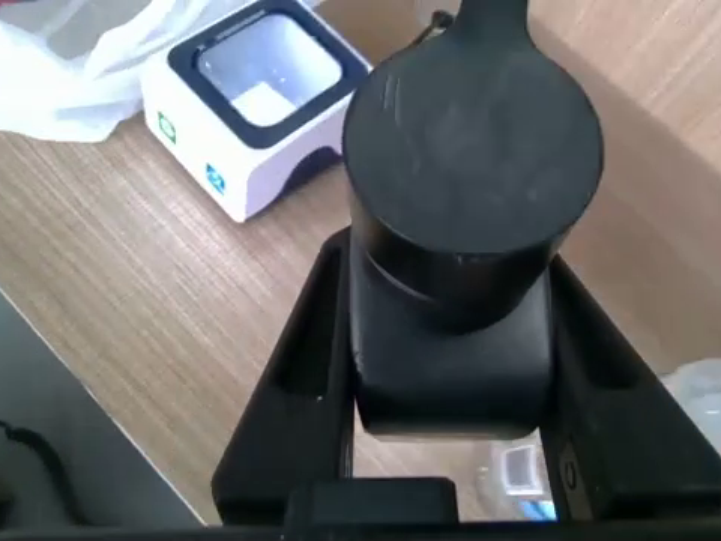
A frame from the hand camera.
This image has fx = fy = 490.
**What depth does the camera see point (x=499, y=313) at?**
About 7.8 cm

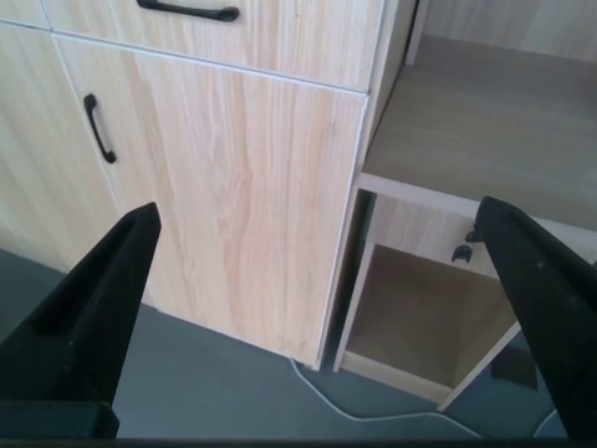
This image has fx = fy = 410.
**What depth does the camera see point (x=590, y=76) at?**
About 75.7 cm

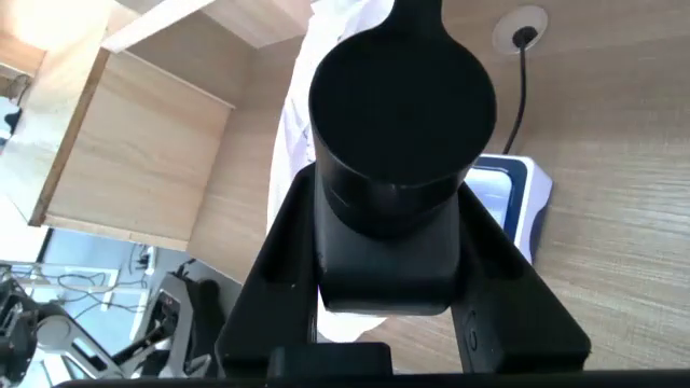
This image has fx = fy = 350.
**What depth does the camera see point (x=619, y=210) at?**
About 29.5 cm

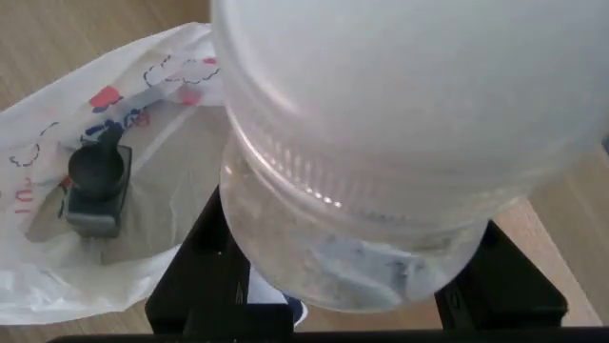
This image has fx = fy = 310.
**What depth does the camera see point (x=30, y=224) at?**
About 24.2 cm

